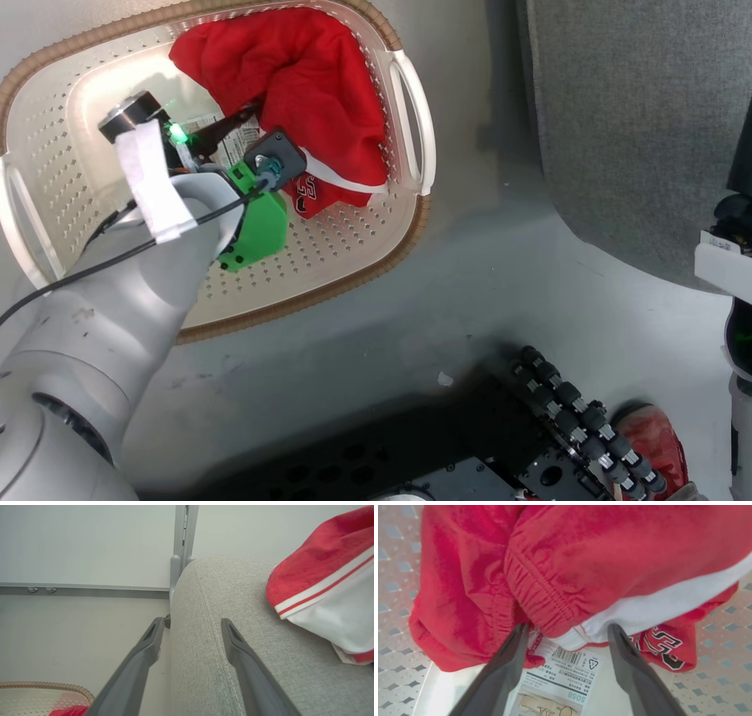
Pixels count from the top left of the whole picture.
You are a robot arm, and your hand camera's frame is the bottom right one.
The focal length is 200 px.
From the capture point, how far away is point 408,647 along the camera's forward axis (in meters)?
0.12

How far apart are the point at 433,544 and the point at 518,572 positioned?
0.05m

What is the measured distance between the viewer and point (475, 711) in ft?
0.19

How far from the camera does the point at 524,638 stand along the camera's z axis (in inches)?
3.78

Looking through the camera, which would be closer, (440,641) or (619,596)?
(619,596)

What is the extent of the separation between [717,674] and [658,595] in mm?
84

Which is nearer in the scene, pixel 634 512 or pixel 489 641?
pixel 634 512

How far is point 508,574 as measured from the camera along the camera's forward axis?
102 millimetres

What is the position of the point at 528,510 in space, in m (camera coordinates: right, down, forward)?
(-0.018, -0.050, 0.100)

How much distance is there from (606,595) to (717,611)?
0.10 meters

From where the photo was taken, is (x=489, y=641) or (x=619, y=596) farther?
(x=489, y=641)

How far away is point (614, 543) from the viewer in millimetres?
87

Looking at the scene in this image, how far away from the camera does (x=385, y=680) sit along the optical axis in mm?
115

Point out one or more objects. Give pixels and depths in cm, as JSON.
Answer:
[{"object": "printed paper label", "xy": [554, 695], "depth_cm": 16.7}]

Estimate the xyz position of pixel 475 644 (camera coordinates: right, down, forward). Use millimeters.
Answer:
(-55, 21, 121)

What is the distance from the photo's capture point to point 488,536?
103mm

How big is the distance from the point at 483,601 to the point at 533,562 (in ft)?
0.13

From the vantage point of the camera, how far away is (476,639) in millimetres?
121
